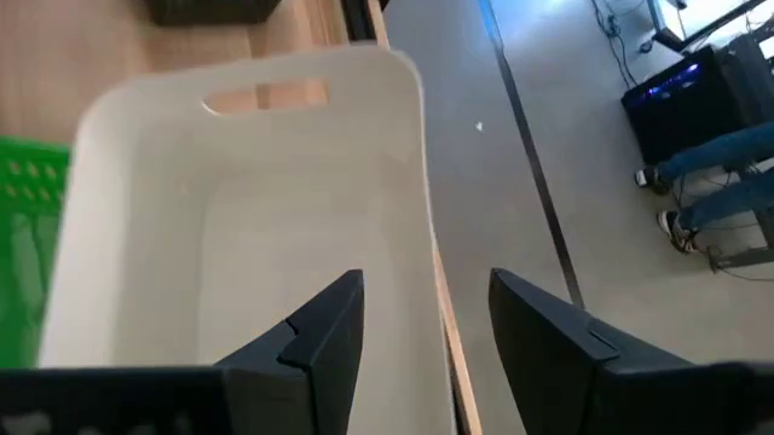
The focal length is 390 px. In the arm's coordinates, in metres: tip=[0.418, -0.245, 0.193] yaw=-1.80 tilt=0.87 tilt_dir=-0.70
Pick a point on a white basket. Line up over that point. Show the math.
White basket: at (230, 207)
Going straight down, the gripper lands at: (277, 340)
Offset right in the picture ~ -0.047 m
Offset up in the picture ~ 0.066 m
Picture right, in the arm's axes = (cos(yaw), sin(yaw)) = (cos(-1.80), sin(-1.80)) = (-0.227, -0.974)
Picture up, in the arm's axes = (-sin(yaw), cos(yaw)) = (0.974, -0.227)
Move = offset right * picture right + offset up * picture up = -0.047 * (-0.227, -0.974) + 0.066 * (0.974, -0.227) = (0.075, 0.031) m
Goal = tip + move = (0.418, -0.245) + (0.075, 0.031) = (0.493, -0.214) m
Length of the move = sqrt(0.075**2 + 0.031**2) = 0.081 m
Already lined up (within 0.02 m)? 0.081 >= 0.02, so no
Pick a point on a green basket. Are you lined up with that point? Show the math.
Green basket: at (33, 161)
Going straight down, the gripper lands at: (277, 340)
Offset right in the picture ~ -0.144 m
Offset up in the picture ~ 0.081 m
Picture right, in the arm's axes = (cos(yaw), sin(yaw)) = (cos(-1.80), sin(-1.80)) = (-0.227, -0.974)
Picture up, in the arm's axes = (-sin(yaw), cos(yaw)) = (0.974, -0.227)
Move = offset right * picture right + offset up * picture up = -0.144 * (-0.227, -0.974) + 0.081 * (0.974, -0.227) = (0.112, 0.122) m
Goal = tip + move = (0.418, -0.245) + (0.112, 0.122) = (0.530, -0.123) m
Length of the move = sqrt(0.112**2 + 0.122**2) = 0.166 m
Lined up (within 0.02 m)? 0.166 >= 0.02, so no
